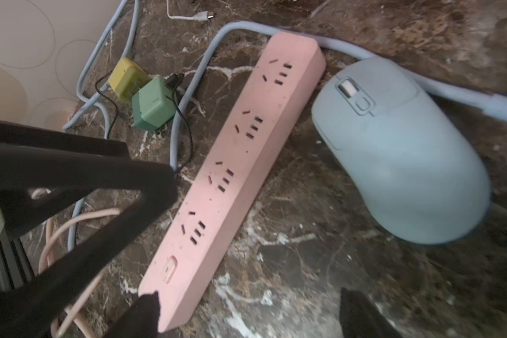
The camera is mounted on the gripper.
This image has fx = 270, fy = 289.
<question>Could you work out how far sideways the hand has to go to line up with the pink power strip seen at column 289, row 69?</question>
<answer>2.7 centimeters to the right</answer>
<question>How far must the end effector move forward until its tips are level with the pink power strip seen at column 289, row 69?</question>
<answer>13.4 centimeters</answer>
<question>Going by the picture from the wrist, should the gripper shift up or shift down to point at the pink power strip seen at column 289, row 69?</question>
<answer>up</answer>
